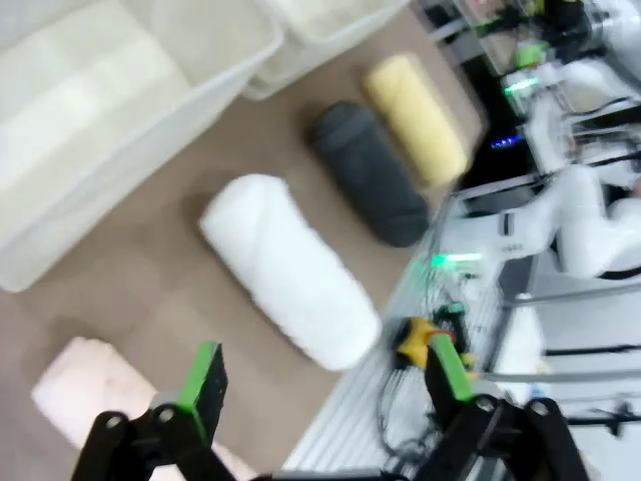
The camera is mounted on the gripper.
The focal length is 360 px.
(1) what depth is the spot at (270, 60) at
Give it in mm. No need to be exact.
Solution: Maybe 340 millimetres.
(2) In this photo, does the spot at (126, 200) lie less than 200 millimetres from the point the shot was taken from? Reply YES or NO.
Solution: NO
(3) From where this photo was taken, how far away is the spot at (18, 247)? Give it in mm. No need to be exact.
Solution: Approximately 150 millimetres.
(4) Give me the range from the camera to the spot at (530, 175). Give it in mm. No need to be exact.
Solution: I'd estimate 1628 millimetres.
(5) Can you tell how far the spot at (157, 423) is from the camera? Give it in mm. No need to be exact.
Solution: About 92 millimetres from the camera.
(6) Find the depth of the spot at (237, 234). Give it in mm. No need to be exact.
Solution: It's about 300 millimetres away.
(7) Tell me the distance between the camera and the spot at (87, 47). Give it in mm. No need to be exact.
Solution: Its depth is about 270 millimetres.
